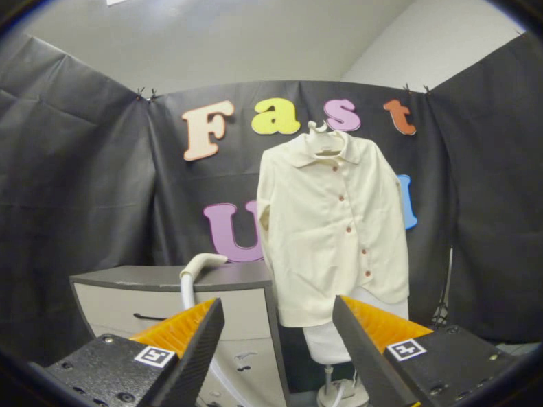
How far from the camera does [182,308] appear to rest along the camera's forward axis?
0.377 metres

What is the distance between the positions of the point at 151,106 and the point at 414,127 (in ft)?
4.681

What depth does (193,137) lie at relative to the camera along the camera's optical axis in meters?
0.953

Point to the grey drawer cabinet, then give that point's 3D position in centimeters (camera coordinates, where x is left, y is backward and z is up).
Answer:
(164, 307), at (22.2, -37.6, -24.3)

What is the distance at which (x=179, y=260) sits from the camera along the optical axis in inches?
34.18

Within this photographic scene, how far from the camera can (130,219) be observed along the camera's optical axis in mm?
761

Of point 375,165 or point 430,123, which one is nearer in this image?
point 375,165

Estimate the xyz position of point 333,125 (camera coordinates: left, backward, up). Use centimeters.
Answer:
(-29.0, -98.0, 42.7)

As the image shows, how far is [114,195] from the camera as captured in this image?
72.8 centimetres

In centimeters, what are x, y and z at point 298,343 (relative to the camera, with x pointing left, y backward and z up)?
(-7.8, -55.0, -48.4)

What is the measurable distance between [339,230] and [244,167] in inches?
21.81

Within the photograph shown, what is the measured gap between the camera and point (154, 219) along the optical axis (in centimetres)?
85.5

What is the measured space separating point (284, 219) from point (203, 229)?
0.484m

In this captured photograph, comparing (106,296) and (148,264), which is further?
(148,264)

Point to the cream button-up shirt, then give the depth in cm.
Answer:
(331, 224), 57.1 cm

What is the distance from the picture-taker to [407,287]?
0.522 meters

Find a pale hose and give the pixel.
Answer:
[247, 400]

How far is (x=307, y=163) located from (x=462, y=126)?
3.237ft

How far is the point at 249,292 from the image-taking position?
0.396 metres

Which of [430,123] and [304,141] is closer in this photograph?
[304,141]
